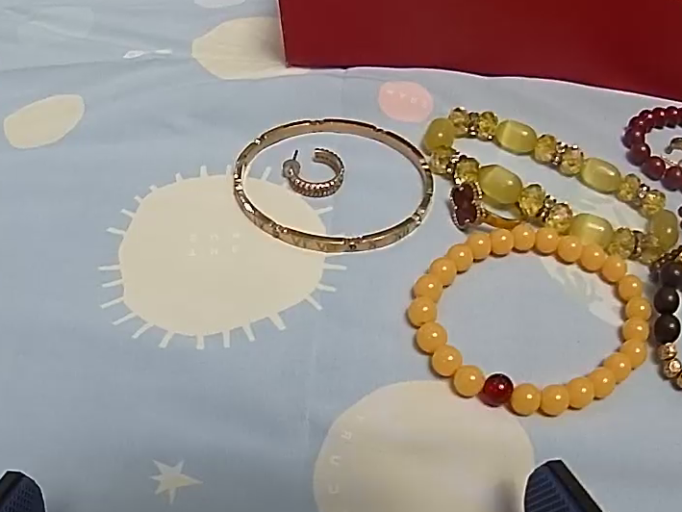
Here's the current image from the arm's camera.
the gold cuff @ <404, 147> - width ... 6.2 cm
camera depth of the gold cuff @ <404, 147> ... 18.5 cm
